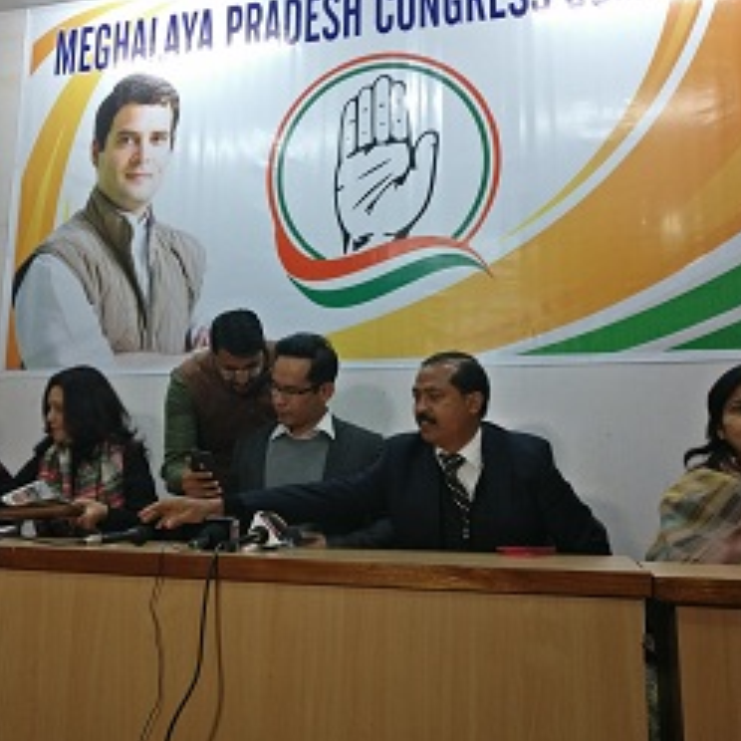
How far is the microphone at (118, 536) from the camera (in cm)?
217.0
